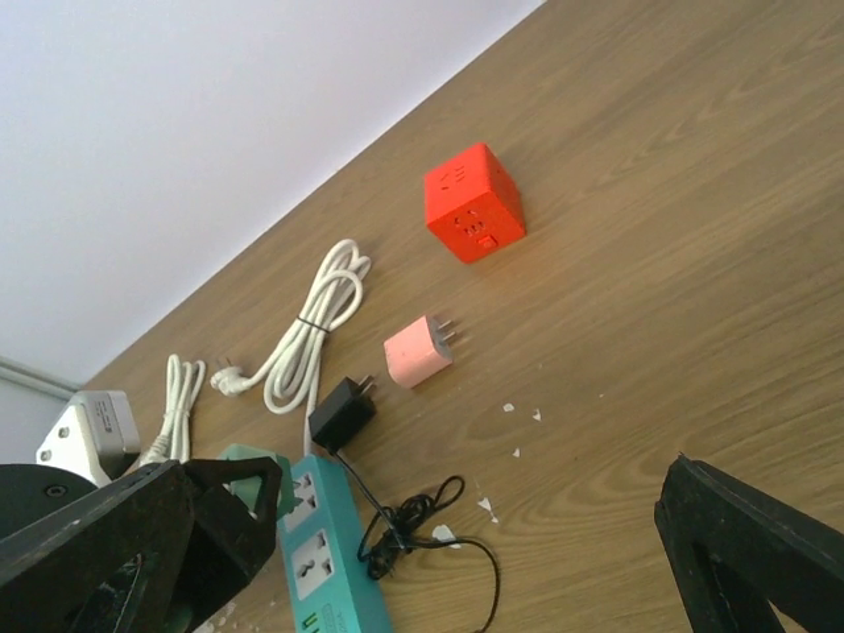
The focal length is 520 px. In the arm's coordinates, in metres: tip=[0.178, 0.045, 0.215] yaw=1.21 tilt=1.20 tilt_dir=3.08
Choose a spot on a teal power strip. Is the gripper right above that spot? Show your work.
Teal power strip: at (335, 599)
Going straight down, the gripper lands at: (709, 613)
Error right in the picture ≈ -0.203 m
Error up in the picture ≈ 0.021 m
Picture right, in the arm's axes = (cos(yaw), sin(yaw)) = (cos(1.21), sin(1.21)) = (0.353, 0.936)
Picture up, in the arm's axes = (-sin(yaw), cos(yaw)) = (-0.936, 0.353)
Move = error right × picture right + error up × picture up = -0.203 × (0.353, 0.936) + 0.021 × (-0.936, 0.353) = (-0.091, -0.183) m
Goal = tip + move = (0.178, 0.045) + (-0.091, -0.183) = (0.087, -0.138) m
Distance to move = √((-0.091)² + (-0.183)²) = 0.204 m
Lined up (within 0.02 m)? 0.204 ≥ 0.02, so no
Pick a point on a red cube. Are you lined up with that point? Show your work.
Red cube: at (472, 205)
Going straight down, the gripper lands at: (709, 613)
Error right in the picture ≈ -0.066 m
Error up in the picture ≈ 0.264 m
Picture right, in the arm's axes = (cos(yaw), sin(yaw)) = (cos(1.21), sin(1.21)) = (0.353, 0.936)
Picture up, in the arm's axes = (-sin(yaw), cos(yaw)) = (-0.936, 0.353)
Move = error right × picture right + error up × picture up = -0.066 × (0.353, 0.936) + 0.264 × (-0.936, 0.353) = (-0.270, 0.031) m
Goal = tip + move = (0.178, 0.045) + (-0.270, 0.031) = (-0.092, 0.076) m
Distance to move = √((-0.270)² + 0.031²) = 0.272 m
Lined up (within 0.02 m)? 0.272 ≥ 0.02, so no
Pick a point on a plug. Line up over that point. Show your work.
Plug: at (347, 409)
Going straight down, the gripper lands at: (709, 613)
Error right in the picture ≈ -0.207 m
Error up in the picture ≈ 0.153 m
Picture right, in the arm's axes = (cos(yaw), sin(yaw)) = (cos(1.21), sin(1.21)) = (0.353, 0.936)
Picture up, in the arm's axes = (-sin(yaw), cos(yaw)) = (-0.936, 0.353)
Move = error right × picture right + error up × picture up = -0.207 × (0.353, 0.936) + 0.153 × (-0.936, 0.353) = (-0.216, -0.140) m
Goal = tip + move = (0.178, 0.045) + (-0.216, -0.140) = (-0.038, -0.095) m
Distance to move = √((-0.216)² + (-0.140)²) = 0.257 m
Lined up already (within 0.02 m)? 0.257 ≥ 0.02, so no
